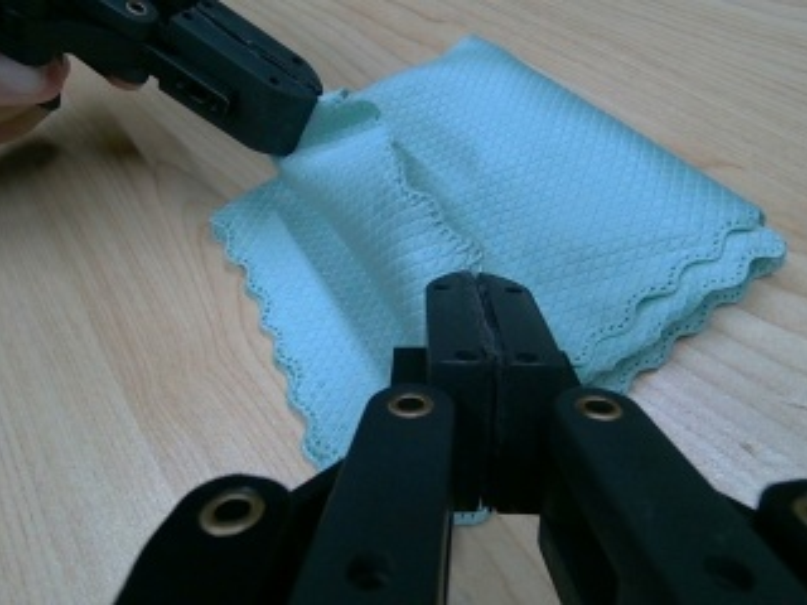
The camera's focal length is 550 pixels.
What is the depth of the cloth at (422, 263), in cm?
15.0
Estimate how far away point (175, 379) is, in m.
0.152
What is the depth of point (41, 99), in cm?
15.5
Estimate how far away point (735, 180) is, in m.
0.158
